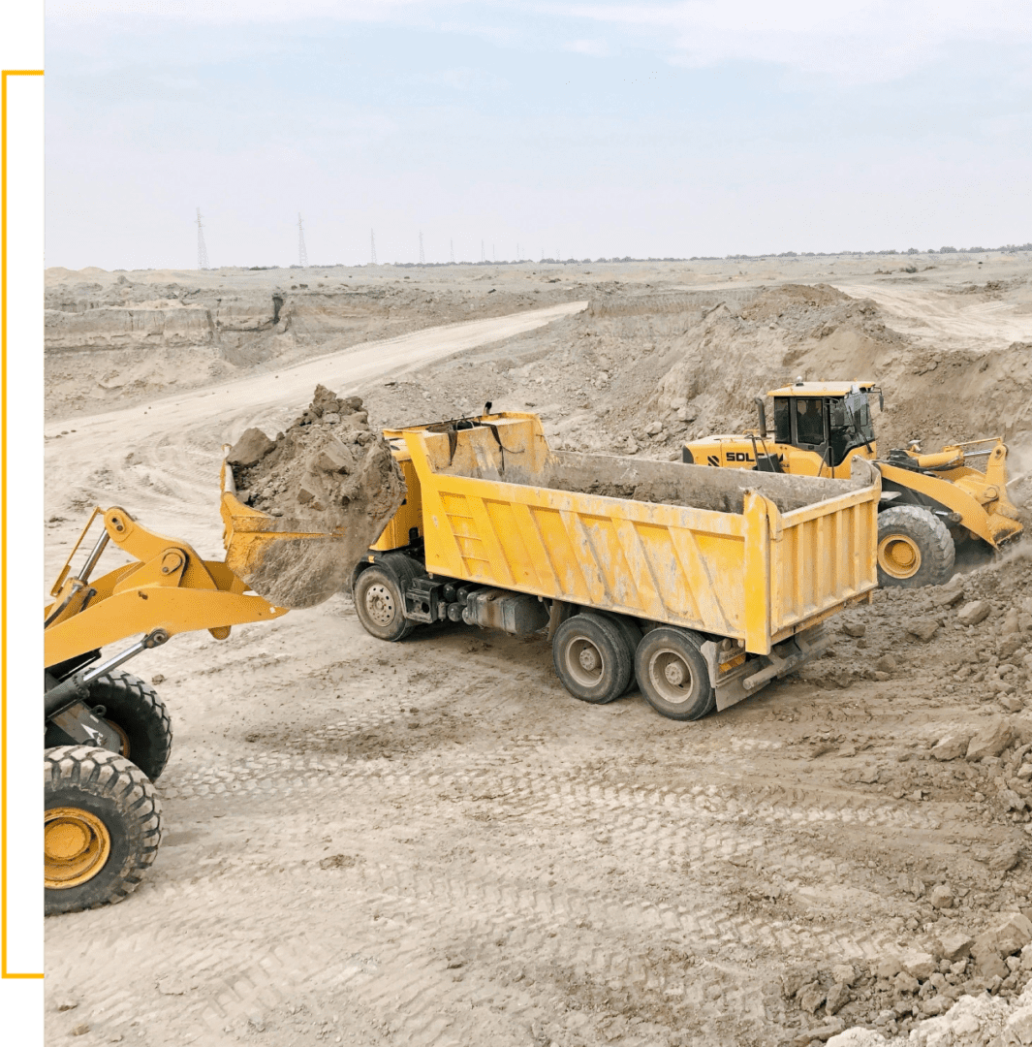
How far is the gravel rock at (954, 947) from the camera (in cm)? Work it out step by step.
Edges: (936, 944), (973, 944)
Real size ≈ 18.2 cm
Apparent size = 973 - 936 = 37 px
Focal length ≈ 1030 px
Distance = focal length × real size / apparent size = 1030 × 18.2 / 37 = 506.6 cm
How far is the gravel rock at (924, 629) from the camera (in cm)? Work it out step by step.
Edges: (905, 627), (939, 627)
Real size ≈ 32.2 cm
Apparent size = 939 - 905 = 34 px
Distance = focal length × real size / apparent size = 1030 × 32.2 / 34 = 975.5 cm
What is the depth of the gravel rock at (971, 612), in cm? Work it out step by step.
Edges: (960, 622), (988, 602)
Real size ≈ 33.0 cm
Apparent size = √((988 - 960)² + (622 - 602)²) = 34 px
Distance = focal length × real size / apparent size = 1030 × 33.0 / 34 = 999.7 cm
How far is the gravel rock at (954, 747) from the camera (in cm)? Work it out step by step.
Edges: (930, 750), (971, 738)
Real size ≈ 29.5 cm
Apparent size = √((971 - 930)² + (750 - 738)²) = 43 px
Distance = focal length × real size / apparent size = 1030 × 29.5 / 43 = 706.6 cm
